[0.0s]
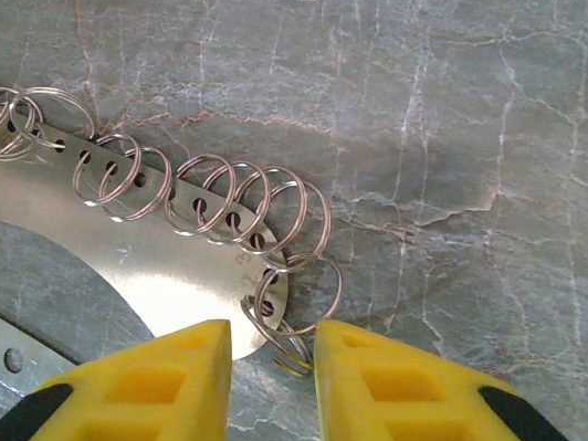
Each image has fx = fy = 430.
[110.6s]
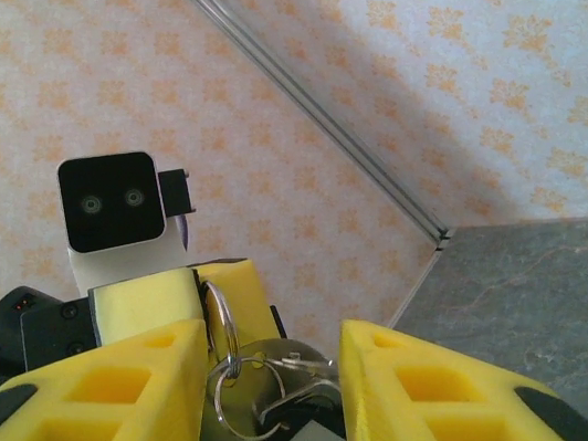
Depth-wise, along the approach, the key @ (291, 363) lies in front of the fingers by 0.022 metres.
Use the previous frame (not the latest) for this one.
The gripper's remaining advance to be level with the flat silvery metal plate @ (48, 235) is 0.043 metres.
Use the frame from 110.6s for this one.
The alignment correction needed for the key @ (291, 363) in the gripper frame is 0.005 metres right and 0.033 metres down.
